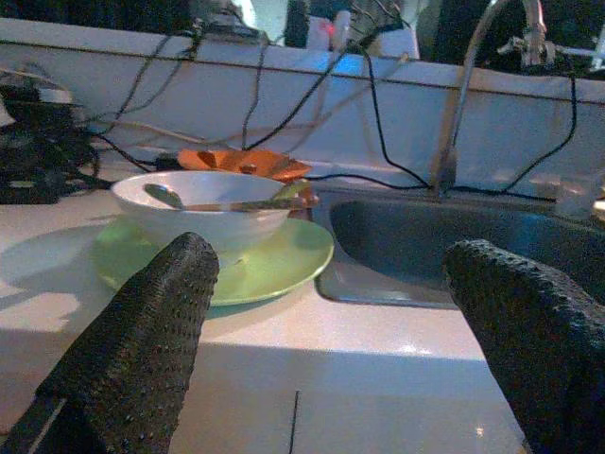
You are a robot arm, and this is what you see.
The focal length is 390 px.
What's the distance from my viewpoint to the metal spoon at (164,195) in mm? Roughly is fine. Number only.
333
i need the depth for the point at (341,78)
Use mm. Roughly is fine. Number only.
677
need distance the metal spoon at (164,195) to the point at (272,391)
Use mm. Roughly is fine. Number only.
186
